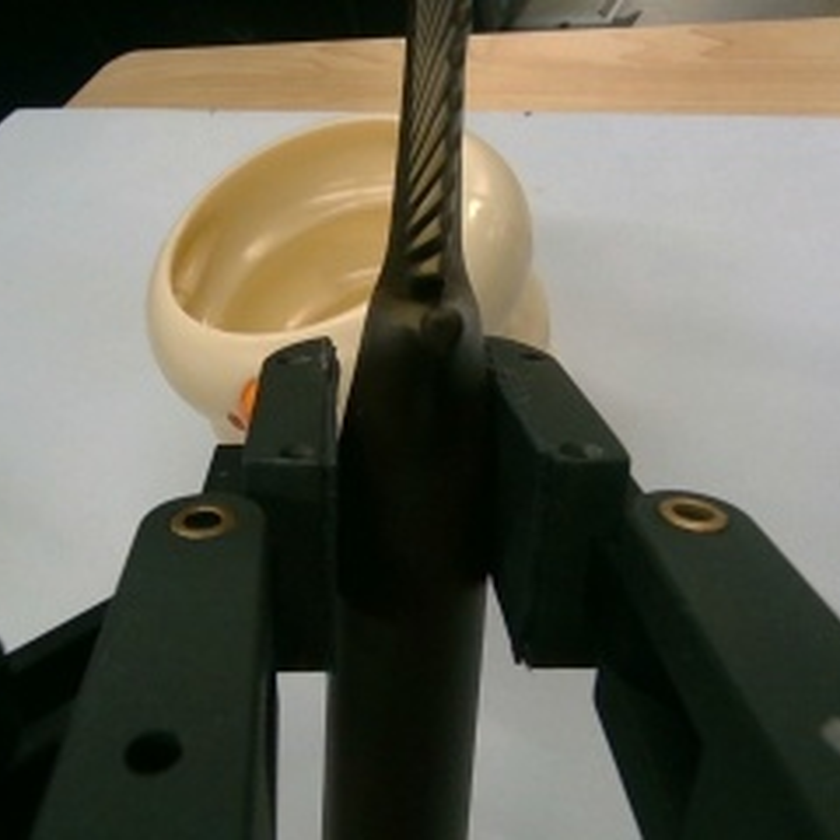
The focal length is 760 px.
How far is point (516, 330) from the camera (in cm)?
19.2
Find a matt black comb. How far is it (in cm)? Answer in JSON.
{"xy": [418, 456], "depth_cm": 8.7}
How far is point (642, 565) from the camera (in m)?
0.070
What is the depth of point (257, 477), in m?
0.079
